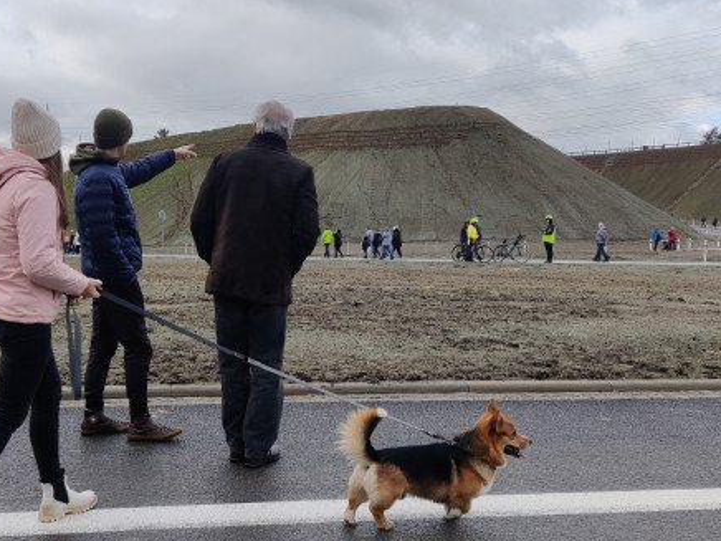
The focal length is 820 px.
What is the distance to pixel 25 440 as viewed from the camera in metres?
5.45

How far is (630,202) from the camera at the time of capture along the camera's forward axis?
267ft

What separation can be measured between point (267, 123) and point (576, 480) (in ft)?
9.44

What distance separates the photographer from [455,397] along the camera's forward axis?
7.18 m

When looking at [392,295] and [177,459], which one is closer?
[177,459]

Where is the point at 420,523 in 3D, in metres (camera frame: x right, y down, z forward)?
(0.31, 1.32, 4.32)

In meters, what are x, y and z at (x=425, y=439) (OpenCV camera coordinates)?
(0.45, 1.19, 5.88)

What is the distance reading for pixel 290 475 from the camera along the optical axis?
4962mm

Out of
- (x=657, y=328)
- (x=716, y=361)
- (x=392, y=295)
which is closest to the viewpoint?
(x=716, y=361)

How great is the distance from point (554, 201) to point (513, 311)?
66.6 meters

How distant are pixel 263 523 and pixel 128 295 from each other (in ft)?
6.57

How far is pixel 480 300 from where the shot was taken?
16483 mm

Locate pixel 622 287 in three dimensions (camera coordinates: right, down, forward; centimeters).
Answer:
(645, 41, 2101)

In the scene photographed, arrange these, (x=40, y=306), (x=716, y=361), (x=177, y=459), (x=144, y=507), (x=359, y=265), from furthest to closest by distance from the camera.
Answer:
(x=359, y=265), (x=716, y=361), (x=177, y=459), (x=144, y=507), (x=40, y=306)

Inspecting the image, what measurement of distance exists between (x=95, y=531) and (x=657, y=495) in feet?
10.2

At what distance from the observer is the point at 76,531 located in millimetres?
3964

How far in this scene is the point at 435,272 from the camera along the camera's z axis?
2869 cm

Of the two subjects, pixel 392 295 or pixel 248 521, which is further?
pixel 392 295

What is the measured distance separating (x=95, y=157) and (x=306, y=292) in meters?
13.0

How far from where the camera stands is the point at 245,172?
5.01 meters

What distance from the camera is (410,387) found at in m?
7.33

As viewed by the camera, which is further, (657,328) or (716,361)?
(657,328)

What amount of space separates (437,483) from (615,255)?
151ft
